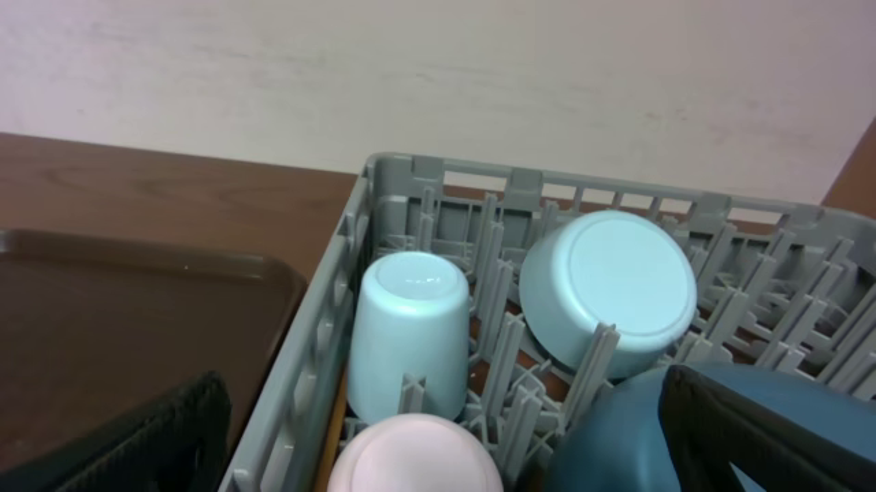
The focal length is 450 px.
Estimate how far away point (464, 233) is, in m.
0.448
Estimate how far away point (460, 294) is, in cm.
23.0
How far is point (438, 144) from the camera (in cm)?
59.1
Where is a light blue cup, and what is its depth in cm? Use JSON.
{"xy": [412, 312], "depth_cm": 21.7}
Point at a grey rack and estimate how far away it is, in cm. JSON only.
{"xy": [786, 313], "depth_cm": 38.5}
